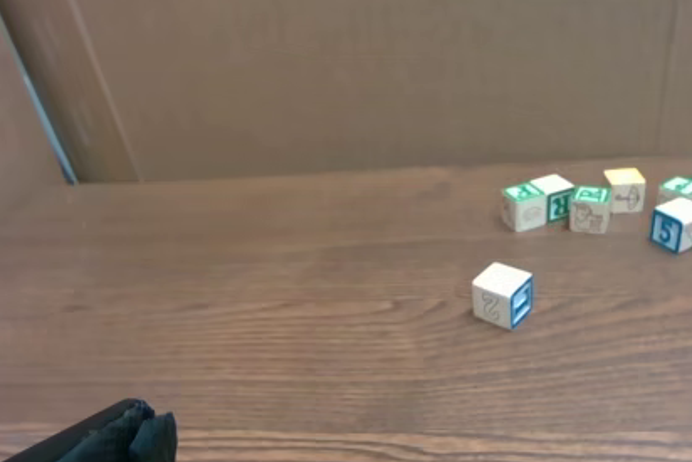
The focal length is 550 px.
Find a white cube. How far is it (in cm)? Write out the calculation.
Location: (503, 288)
Opposite edges: (472, 285), (531, 305)
Span in the image = √((531 − 472)² + (305 − 285)²) = 62 px
Physical span ≈ 4.3 cm
Distance = focal length × physical span ÷ span in the image = 550 × 4.3 ÷ 62 = 38.1 cm
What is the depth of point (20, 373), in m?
0.376
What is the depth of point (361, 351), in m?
0.361
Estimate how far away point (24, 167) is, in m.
0.669
